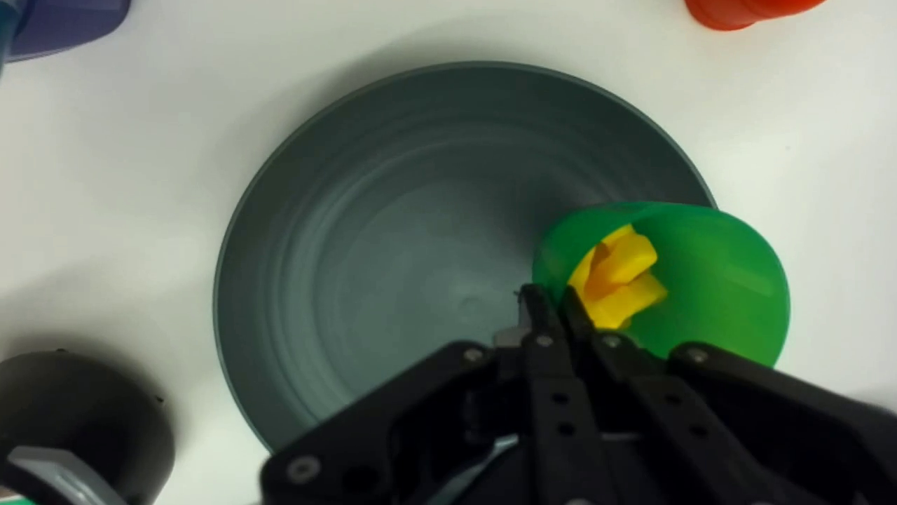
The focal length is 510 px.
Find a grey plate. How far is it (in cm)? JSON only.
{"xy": [406, 198], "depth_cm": 26.2}
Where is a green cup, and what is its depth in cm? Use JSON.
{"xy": [724, 309], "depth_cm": 19.3}
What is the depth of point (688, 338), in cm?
20.5
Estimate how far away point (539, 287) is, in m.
0.16
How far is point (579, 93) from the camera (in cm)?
22.8
